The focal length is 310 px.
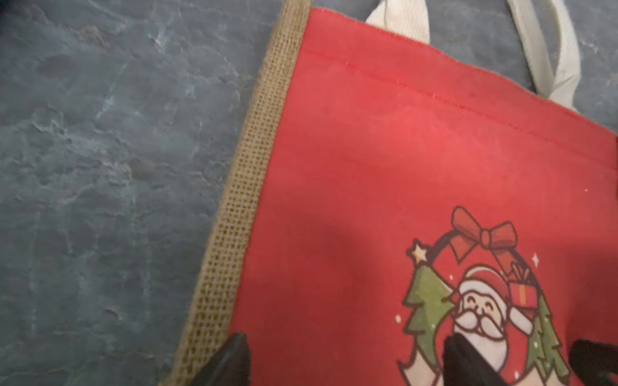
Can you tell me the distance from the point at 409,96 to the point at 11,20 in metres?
0.190

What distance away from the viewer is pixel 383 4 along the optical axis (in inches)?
7.37

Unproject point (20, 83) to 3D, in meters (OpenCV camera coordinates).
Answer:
(-0.121, -0.045, 0.146)

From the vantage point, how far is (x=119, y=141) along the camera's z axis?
0.149 metres

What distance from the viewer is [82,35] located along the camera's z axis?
0.511 feet

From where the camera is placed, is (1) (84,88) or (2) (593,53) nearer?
(1) (84,88)

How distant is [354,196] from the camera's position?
15.0 centimetres

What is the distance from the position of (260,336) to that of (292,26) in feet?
0.465

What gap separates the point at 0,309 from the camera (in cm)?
12.9

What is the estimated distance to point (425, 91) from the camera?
0.171m

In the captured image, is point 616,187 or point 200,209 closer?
point 200,209

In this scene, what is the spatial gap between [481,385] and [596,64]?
1.019 feet

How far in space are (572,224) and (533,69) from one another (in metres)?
0.115

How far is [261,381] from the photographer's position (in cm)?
12.9

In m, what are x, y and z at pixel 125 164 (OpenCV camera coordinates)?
(-0.078, -0.013, 0.147)

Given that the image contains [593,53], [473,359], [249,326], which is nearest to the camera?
[473,359]

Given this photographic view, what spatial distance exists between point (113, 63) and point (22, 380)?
12.1 cm

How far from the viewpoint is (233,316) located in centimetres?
13.1

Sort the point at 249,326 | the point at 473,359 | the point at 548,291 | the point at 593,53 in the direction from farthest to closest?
the point at 593,53 → the point at 548,291 → the point at 249,326 → the point at 473,359

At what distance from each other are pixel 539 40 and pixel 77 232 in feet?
1.004

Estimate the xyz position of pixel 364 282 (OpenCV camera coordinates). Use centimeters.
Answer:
(2.6, 3.7, 14.3)

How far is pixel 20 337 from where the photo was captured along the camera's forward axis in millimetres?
128

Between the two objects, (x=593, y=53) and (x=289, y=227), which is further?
(x=593, y=53)
